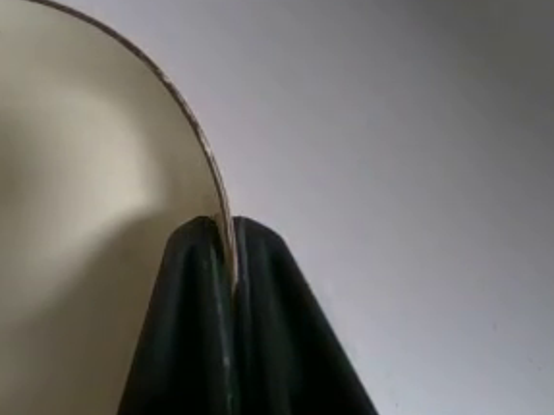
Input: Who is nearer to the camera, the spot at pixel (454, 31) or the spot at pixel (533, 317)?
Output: the spot at pixel (533, 317)
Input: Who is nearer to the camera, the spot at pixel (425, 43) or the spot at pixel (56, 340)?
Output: the spot at pixel (56, 340)
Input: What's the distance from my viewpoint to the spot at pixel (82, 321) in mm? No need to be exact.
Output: 144 mm
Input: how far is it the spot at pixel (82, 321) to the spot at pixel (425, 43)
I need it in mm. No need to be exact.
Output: 123 mm
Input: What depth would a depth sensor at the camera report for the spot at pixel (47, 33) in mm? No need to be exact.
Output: 141 mm
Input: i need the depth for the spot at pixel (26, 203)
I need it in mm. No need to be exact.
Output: 150 mm
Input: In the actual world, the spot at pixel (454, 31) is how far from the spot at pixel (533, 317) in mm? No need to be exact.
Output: 83 mm
